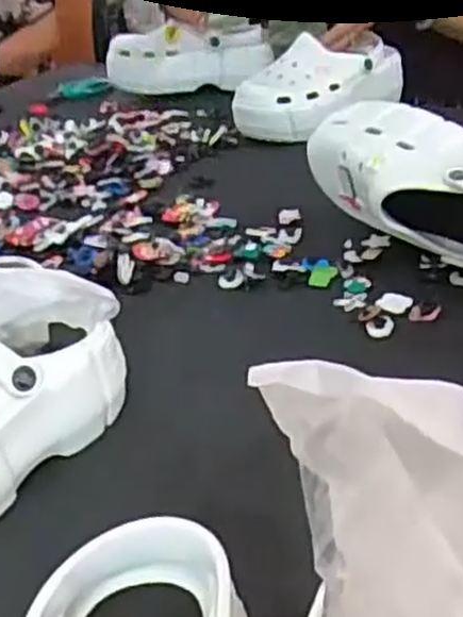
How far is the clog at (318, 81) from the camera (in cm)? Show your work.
Endpoints: (233, 123), (398, 52)
Real size ≈ 23.7 cm
Size in pixels = √((398 - 233)² + (123 - 52)²) = 180 px
Focal length ≈ 790 px
Distance from the camera = focal length × real size / size in pixels = 790 × 23.7 / 180 = 104.0 cm
